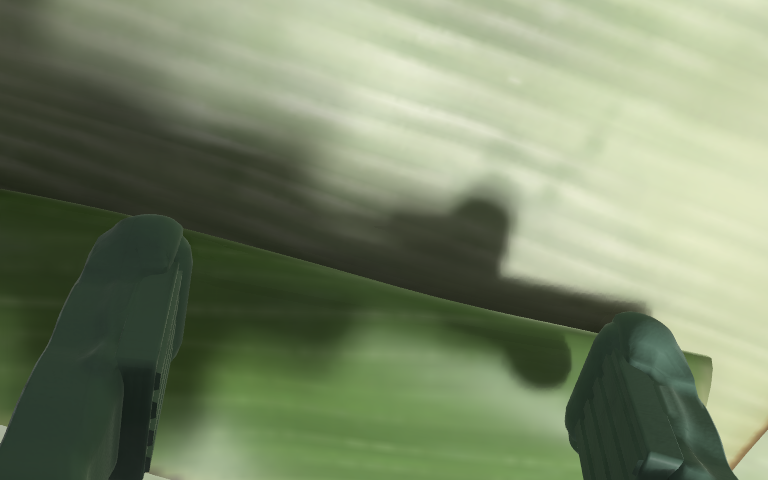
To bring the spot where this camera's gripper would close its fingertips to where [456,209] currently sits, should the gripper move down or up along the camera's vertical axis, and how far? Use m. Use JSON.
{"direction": "up", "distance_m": 0.026}

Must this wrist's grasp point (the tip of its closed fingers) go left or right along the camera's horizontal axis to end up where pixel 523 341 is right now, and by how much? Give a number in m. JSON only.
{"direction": "right", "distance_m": 0.031}

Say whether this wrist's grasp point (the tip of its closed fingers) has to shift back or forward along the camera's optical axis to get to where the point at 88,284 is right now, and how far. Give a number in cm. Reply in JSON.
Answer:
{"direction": "back", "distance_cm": 2.6}

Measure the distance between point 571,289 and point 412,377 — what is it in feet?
0.187

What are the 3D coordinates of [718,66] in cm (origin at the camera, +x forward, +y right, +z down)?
(16.2, 7.8, -4.1)

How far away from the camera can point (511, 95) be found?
17.0cm

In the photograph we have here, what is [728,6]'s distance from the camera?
0.505 ft

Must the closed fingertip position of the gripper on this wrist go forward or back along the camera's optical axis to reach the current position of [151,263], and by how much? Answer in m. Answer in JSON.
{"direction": "back", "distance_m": 0.021}

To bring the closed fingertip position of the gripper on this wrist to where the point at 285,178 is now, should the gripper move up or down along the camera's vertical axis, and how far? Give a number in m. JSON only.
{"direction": "up", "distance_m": 0.034}

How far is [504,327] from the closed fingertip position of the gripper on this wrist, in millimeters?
38

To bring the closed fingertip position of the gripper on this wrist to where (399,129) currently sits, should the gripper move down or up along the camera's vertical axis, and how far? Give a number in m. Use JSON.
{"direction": "up", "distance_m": 0.045}

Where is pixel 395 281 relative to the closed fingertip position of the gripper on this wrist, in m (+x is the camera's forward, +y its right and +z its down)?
(0.054, 0.002, -0.007)

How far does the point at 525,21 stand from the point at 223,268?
0.089 m

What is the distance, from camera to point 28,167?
7.05 inches

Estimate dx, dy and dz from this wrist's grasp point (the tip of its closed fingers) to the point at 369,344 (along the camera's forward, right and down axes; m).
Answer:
(0.022, -0.004, 0.005)

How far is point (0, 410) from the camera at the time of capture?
6.35 inches

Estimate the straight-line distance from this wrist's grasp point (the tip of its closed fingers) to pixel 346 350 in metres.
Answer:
0.026

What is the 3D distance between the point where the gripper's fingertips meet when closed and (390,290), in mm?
30

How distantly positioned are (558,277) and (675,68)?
0.060 m

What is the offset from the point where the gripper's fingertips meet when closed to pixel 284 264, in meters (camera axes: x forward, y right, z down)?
(0.028, -0.024, -0.012)
